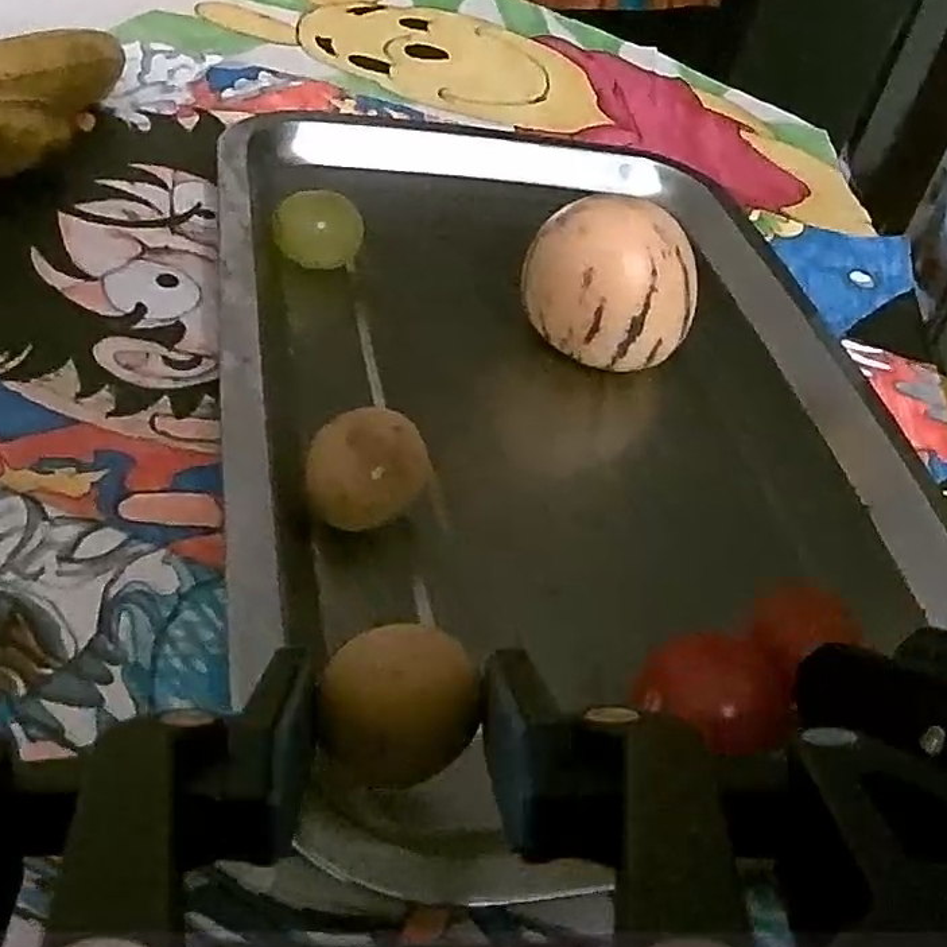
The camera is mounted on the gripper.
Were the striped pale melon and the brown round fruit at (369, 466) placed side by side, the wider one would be the striped pale melon.
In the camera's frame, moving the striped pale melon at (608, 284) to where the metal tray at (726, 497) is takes 32 mm right, 60 mm down and 8 mm back.
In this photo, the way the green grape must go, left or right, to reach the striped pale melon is right.
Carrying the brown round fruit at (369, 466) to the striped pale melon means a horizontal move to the right in the frame.
